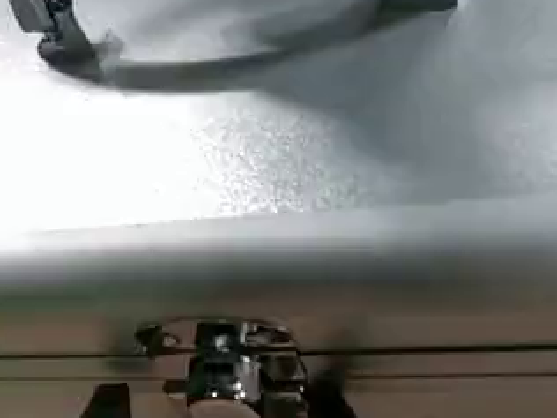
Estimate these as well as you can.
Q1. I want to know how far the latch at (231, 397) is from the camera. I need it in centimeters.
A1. around 13.4 centimeters

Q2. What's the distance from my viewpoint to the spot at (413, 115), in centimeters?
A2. around 13.6 centimeters

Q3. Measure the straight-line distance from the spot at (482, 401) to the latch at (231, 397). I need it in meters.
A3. around 0.055 meters

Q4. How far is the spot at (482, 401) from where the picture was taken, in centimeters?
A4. around 14.9 centimeters

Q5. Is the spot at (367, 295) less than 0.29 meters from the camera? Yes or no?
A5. yes

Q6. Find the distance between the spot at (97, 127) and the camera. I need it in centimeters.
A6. around 15.6 centimeters

